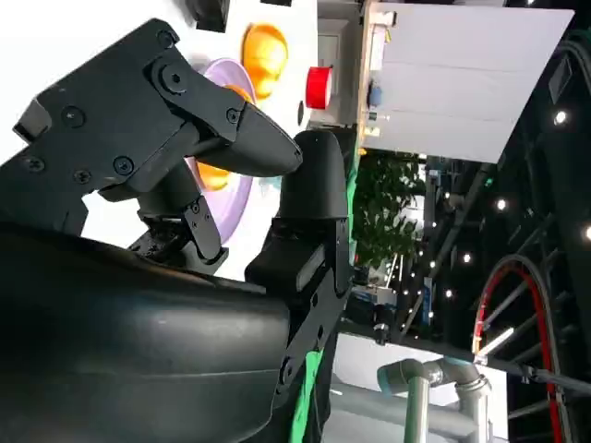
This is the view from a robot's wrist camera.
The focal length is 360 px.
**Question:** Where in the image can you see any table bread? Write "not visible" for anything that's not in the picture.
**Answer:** x=264, y=47

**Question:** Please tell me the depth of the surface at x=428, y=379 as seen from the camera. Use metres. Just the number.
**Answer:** 1.46

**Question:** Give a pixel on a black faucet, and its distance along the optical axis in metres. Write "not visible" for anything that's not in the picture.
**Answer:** not visible

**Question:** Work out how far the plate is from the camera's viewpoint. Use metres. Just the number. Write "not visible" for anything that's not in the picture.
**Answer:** 0.45

